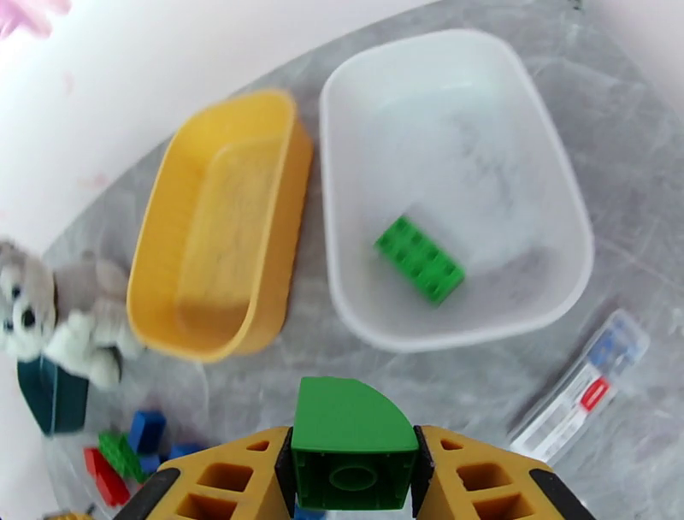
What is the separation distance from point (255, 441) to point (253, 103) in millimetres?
316

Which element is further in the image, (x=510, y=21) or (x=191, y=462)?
(x=510, y=21)

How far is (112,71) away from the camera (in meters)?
0.318

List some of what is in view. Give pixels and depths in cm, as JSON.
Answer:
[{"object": "white tray", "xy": [369, 111], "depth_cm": 31.6}, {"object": "yellow tray", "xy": [214, 239], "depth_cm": 35.0}]

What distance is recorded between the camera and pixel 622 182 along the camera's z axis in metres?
0.227

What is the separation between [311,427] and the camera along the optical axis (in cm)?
8.1

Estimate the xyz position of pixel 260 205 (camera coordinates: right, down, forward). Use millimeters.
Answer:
(-88, -55, 339)

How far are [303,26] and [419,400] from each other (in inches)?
16.22

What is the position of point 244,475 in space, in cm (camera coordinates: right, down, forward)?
(-2.4, 4.7, 6.6)

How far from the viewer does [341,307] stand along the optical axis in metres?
0.214

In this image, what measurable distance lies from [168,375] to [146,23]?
0.395 m

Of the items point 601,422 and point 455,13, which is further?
point 455,13

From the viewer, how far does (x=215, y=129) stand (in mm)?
353

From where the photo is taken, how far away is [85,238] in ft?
1.576

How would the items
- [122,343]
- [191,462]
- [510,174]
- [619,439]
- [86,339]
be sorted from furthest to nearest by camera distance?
[122,343] > [86,339] > [510,174] > [619,439] > [191,462]

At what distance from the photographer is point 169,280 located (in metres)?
0.337

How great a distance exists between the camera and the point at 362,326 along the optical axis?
20.7 cm

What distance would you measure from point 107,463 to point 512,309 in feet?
1.645
